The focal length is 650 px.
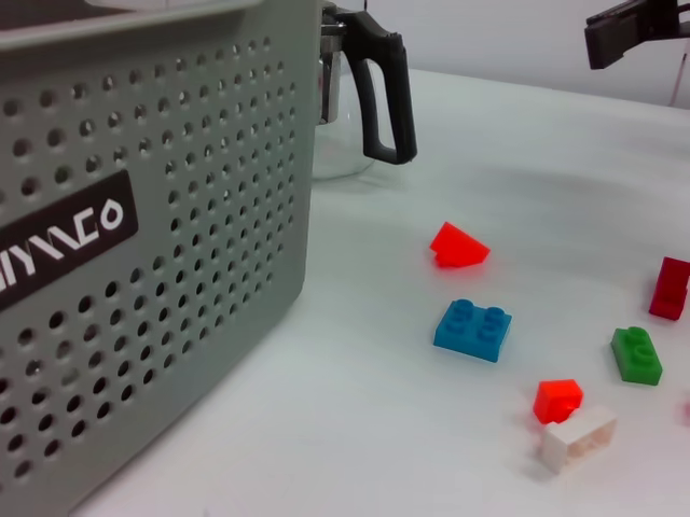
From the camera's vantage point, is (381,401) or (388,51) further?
(388,51)

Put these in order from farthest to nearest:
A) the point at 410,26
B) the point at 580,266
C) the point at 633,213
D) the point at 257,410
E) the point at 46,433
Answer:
1. the point at 410,26
2. the point at 633,213
3. the point at 580,266
4. the point at 257,410
5. the point at 46,433

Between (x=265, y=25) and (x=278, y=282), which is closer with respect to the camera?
(x=265, y=25)

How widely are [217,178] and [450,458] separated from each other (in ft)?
0.463

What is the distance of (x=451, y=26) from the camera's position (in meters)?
0.847

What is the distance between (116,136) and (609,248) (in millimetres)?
341

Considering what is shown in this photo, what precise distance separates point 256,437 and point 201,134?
0.123 meters

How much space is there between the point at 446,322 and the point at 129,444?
0.160 meters

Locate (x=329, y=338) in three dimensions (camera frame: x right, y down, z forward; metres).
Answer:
(-0.005, 0.038, 0.328)

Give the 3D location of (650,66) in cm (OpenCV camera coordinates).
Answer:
(36.5, -23.1, 77.6)

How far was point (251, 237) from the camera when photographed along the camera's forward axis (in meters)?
0.273

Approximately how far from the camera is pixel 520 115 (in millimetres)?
700

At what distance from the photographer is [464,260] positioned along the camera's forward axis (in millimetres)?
398

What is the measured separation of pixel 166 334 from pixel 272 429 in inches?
2.52

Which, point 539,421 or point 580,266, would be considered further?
point 580,266

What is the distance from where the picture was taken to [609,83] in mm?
803

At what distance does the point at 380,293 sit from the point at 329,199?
0.442ft

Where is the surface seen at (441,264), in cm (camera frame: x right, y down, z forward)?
(6.2, 0.1, 39.8)

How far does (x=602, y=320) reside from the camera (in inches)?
13.95

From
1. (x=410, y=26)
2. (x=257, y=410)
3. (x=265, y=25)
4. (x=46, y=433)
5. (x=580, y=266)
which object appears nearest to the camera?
(x=46, y=433)

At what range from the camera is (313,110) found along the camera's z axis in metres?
0.298

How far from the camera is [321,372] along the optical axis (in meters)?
0.305

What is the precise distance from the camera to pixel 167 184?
0.215m
